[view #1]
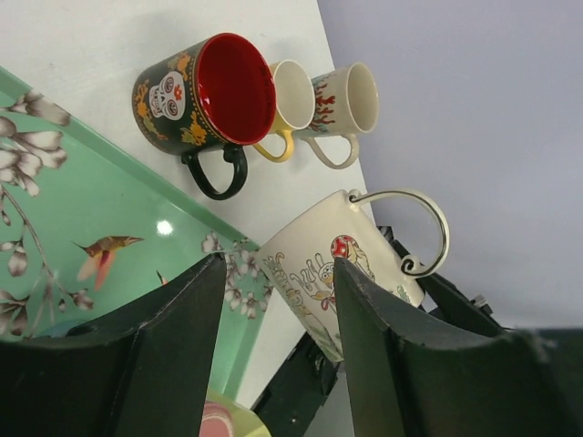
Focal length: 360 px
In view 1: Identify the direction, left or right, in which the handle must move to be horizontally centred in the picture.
left
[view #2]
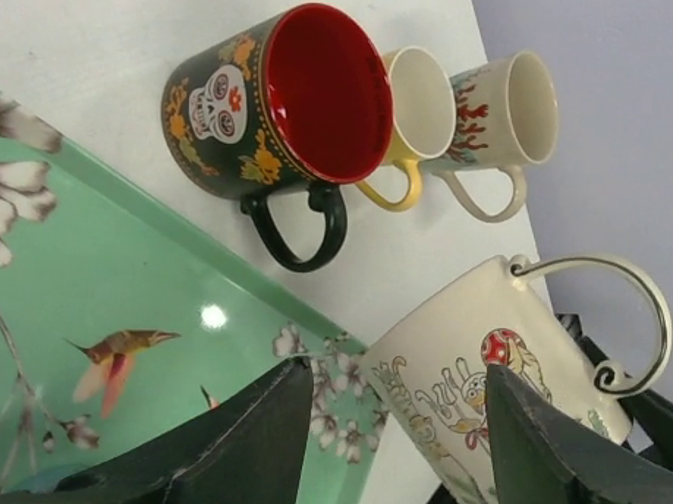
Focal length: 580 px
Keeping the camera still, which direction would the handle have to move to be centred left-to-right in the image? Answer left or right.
left
